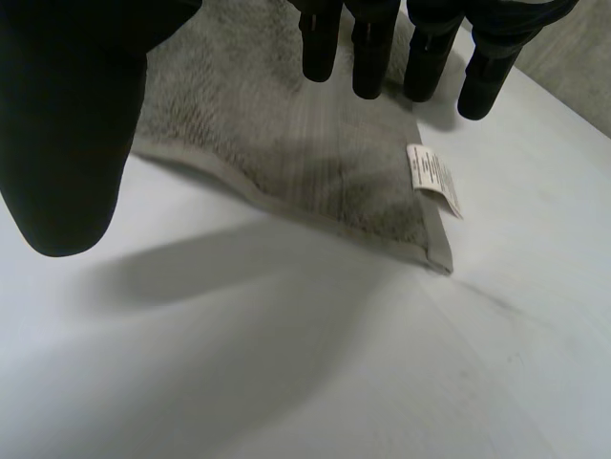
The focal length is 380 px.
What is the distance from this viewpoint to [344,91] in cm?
27.6

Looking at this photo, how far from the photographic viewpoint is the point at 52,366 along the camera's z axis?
0.356 ft

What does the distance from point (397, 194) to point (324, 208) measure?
0.053 metres

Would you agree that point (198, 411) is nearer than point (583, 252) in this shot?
Yes

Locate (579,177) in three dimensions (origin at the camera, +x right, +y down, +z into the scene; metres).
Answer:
(0.275, -0.048, 0.368)

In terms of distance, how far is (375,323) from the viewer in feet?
0.514

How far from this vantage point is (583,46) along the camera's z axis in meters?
0.542

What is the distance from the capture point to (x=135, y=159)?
164 millimetres

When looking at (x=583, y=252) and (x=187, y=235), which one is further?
(x=583, y=252)

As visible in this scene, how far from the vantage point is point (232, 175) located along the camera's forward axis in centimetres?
17.0

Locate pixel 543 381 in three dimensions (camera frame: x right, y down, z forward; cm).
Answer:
(11.1, 7.1, 17.1)

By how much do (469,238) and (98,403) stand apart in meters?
0.200

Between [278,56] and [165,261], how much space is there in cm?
18.1

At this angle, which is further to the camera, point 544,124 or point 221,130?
point 544,124

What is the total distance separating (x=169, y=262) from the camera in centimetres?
14.0

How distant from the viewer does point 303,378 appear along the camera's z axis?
132 millimetres

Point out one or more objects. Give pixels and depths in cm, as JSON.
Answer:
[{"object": "small white label", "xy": [432, 179], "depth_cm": 23.0}]

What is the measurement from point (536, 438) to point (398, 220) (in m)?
0.111
